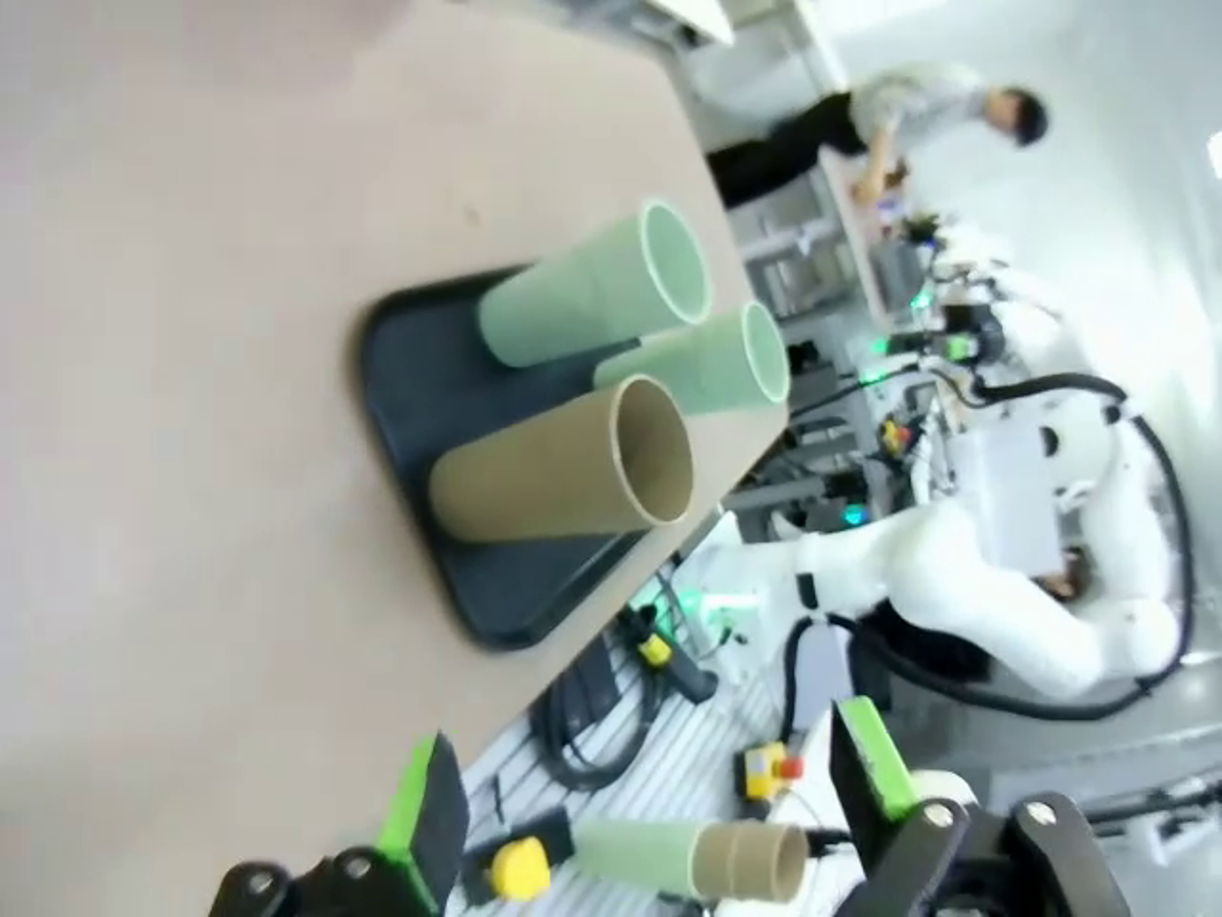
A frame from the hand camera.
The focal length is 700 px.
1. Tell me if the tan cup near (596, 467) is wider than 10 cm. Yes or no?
No.
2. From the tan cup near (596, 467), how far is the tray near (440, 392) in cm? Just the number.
16.9
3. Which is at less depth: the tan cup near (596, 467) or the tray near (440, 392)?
tan cup
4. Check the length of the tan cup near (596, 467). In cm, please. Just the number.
16.4
